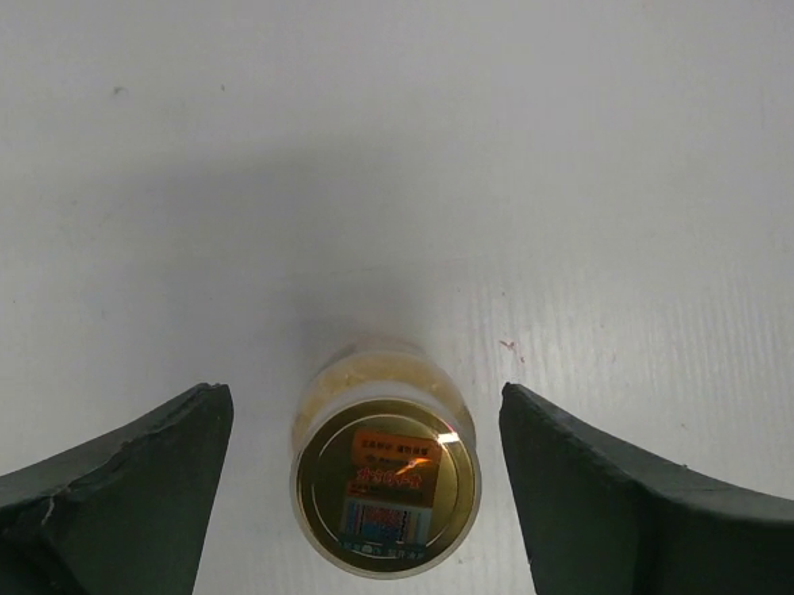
<question>What's the sideways correction so the jaws line up with the lid?</question>
<answer>right by 0.5 cm</answer>
